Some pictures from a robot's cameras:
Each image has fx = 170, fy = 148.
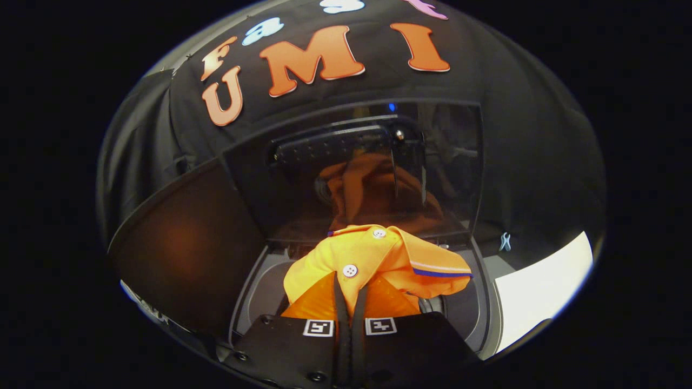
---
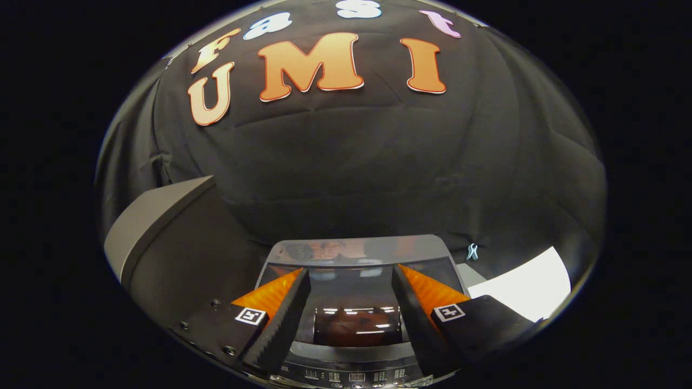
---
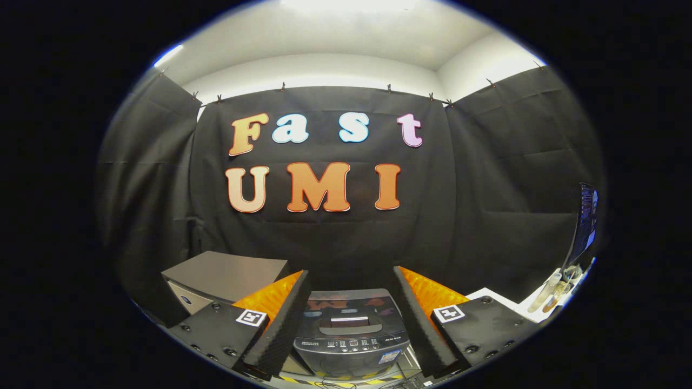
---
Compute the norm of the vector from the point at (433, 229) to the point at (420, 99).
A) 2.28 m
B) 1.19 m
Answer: B) 1.19 m
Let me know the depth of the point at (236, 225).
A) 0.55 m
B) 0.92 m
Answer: B) 0.92 m
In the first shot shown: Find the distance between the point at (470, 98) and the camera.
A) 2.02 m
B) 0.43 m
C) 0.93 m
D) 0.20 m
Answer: B) 0.43 m
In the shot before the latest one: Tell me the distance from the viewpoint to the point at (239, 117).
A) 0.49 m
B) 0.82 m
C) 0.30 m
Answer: A) 0.49 m
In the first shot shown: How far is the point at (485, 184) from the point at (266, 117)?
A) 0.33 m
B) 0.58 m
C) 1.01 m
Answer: C) 1.01 m
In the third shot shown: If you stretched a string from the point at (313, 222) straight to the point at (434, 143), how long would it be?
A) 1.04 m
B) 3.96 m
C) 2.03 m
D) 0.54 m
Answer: A) 1.04 m
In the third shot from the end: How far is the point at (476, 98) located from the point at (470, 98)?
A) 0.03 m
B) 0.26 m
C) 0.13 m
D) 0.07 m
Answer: A) 0.03 m
